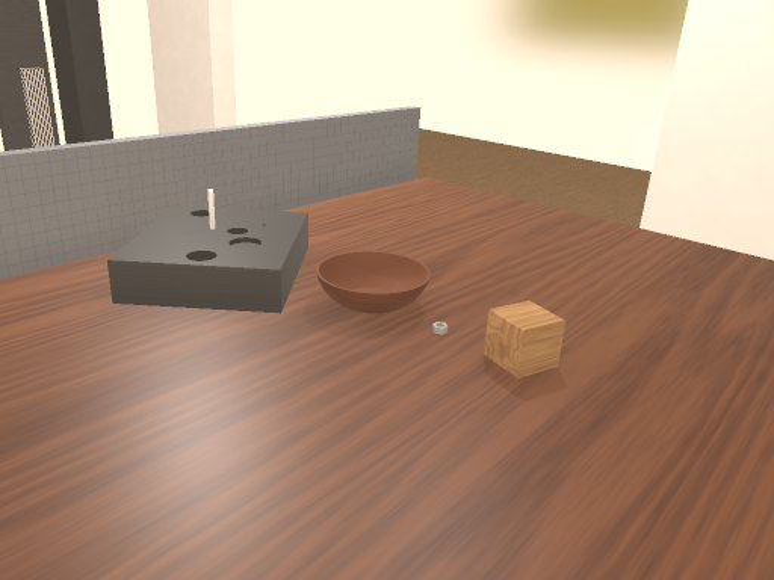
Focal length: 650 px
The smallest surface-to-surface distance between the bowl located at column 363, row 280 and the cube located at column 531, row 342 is 9 centimetres.
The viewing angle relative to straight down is 67°.
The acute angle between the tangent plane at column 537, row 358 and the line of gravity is 0°.
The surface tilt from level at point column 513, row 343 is 90°.
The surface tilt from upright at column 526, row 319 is 90°.
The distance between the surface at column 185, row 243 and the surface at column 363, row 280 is 19 centimetres.
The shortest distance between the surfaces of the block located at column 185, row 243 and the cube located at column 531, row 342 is 20 centimetres.
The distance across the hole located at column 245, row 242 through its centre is 3 centimetres.
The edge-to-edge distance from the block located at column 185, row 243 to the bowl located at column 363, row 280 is 3 centimetres.
